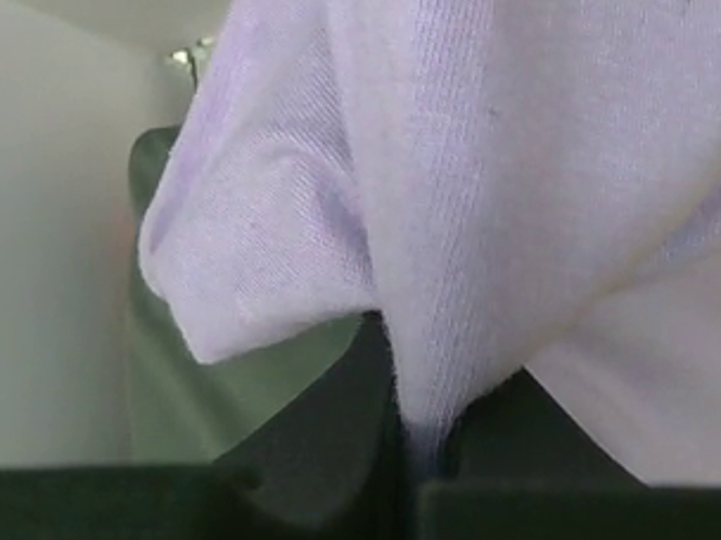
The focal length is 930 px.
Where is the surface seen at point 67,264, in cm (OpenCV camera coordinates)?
(-14.5, -0.4, 48.9)

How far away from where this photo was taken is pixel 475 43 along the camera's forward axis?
0.299ft

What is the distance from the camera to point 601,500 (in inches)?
1.29

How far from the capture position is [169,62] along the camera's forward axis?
1.891 feet

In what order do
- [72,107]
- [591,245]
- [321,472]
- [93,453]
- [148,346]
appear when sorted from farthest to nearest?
[72,107]
[93,453]
[148,346]
[591,245]
[321,472]

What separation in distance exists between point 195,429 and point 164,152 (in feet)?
0.427

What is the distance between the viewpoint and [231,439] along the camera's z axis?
406 mm

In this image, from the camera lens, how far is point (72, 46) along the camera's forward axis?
0.525m

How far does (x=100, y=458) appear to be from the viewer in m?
0.480

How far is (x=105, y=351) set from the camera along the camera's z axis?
0.499 meters

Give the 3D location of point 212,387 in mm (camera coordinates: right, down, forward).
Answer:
(-62, 49, 414)

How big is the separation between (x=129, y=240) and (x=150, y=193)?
93 millimetres

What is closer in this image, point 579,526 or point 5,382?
point 579,526

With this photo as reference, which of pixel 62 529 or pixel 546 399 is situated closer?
pixel 62 529

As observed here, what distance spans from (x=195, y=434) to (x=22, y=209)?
0.484 ft

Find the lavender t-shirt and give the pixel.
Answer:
(643, 53)

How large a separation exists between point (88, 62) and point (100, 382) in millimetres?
179

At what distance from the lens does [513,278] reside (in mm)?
98
